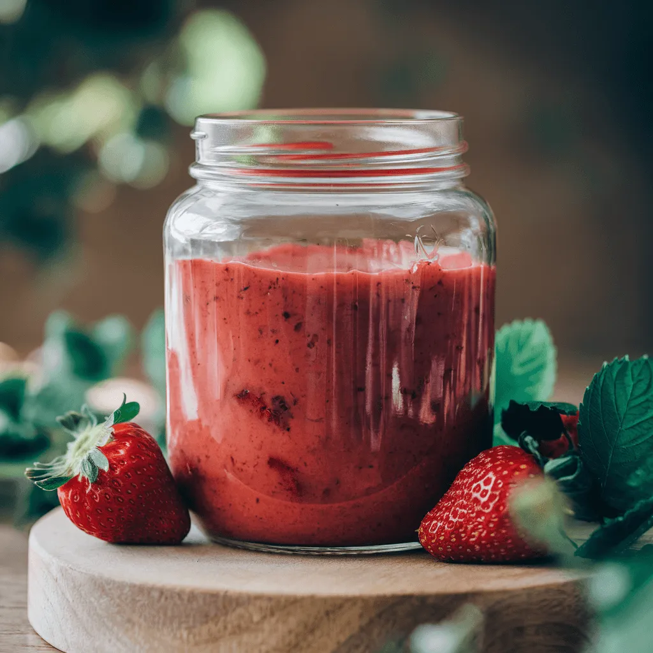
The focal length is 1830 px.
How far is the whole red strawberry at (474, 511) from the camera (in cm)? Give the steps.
Edges: (425, 550), (543, 550)
Real size ≈ 2.6 cm
Size in the image = 543 − 425 = 118 px
Distance = focal length × real size ÷ size in the image = 1830 × 2.6 ÷ 118 = 40.3 cm
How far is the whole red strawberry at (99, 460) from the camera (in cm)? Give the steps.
Edges: (85, 406), (146, 544)
Real size ≈ 3.6 cm
Size in the image = √((146 − 85)² + (544 − 406)²) = 151 px
Distance = focal length × real size ÷ size in the image = 1830 × 3.6 ÷ 151 = 43.6 cm
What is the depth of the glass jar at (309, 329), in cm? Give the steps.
Edges: (328, 109), (328, 546)
Real size ≈ 10.2 cm
Size in the image = 546 − 109 = 437 px
Distance = focal length × real size ÷ size in the image = 1830 × 10.2 ÷ 437 = 42.7 cm
